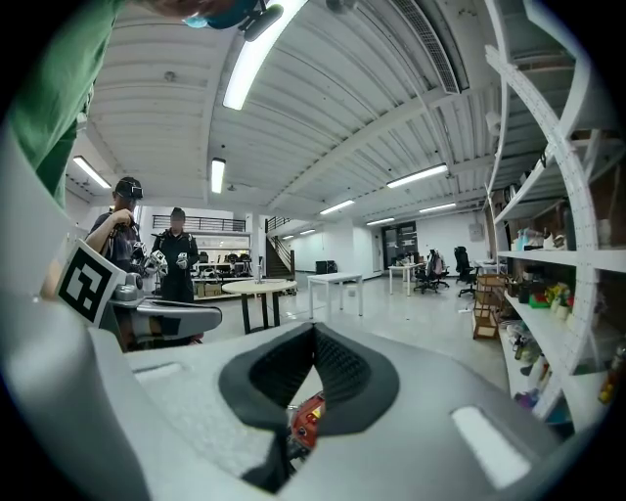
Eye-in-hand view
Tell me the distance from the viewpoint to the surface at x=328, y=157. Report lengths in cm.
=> 229.1 cm
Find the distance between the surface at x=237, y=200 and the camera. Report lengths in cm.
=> 399.4 cm
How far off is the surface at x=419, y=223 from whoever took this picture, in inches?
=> 188.6 in
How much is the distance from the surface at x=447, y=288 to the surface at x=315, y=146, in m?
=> 4.997 m
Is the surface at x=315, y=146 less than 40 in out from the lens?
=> No
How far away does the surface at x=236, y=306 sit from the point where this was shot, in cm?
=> 303.4 cm
